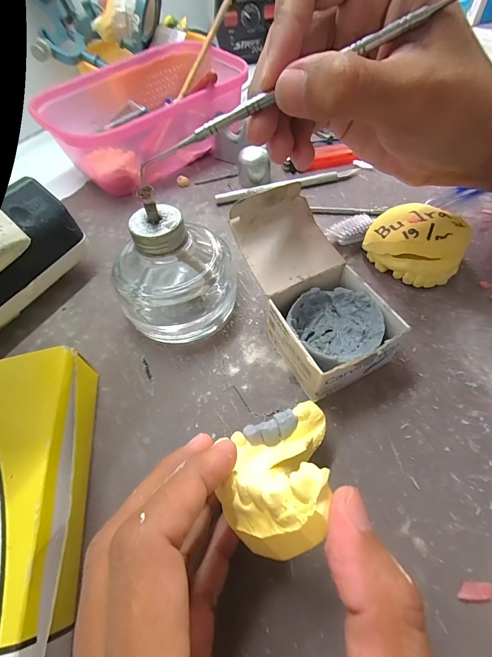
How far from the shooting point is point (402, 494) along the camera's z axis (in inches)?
5.68

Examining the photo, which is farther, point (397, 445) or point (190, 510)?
point (397, 445)

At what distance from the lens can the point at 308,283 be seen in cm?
17.8

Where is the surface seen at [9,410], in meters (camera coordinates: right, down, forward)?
(-0.111, 0.039, 0.146)

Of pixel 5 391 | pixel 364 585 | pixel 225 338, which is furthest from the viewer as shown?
pixel 225 338

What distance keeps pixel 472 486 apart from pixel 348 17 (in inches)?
8.48

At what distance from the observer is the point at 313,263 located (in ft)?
0.593

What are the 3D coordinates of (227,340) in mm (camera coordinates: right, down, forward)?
(-12, 8, 200)

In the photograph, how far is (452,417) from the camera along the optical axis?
0.163m

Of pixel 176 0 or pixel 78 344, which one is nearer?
pixel 78 344

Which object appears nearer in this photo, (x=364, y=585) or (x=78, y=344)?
(x=364, y=585)

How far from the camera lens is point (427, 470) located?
5.87 inches

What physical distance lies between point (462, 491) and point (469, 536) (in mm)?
18

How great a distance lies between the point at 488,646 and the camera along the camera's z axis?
11.4 centimetres

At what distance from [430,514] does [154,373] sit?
0.516 feet

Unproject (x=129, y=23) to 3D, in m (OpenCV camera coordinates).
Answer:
(-0.122, -0.320, 0.326)

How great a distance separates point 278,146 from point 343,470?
0.525ft

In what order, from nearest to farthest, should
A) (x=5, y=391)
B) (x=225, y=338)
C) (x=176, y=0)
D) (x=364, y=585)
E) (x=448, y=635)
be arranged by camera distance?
(x=364, y=585), (x=448, y=635), (x=5, y=391), (x=225, y=338), (x=176, y=0)

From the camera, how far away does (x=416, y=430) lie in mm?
160

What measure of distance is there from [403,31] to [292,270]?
0.107 metres

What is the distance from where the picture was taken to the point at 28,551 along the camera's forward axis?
114 millimetres

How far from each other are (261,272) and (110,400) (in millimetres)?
115

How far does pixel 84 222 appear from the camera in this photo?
11.15 inches
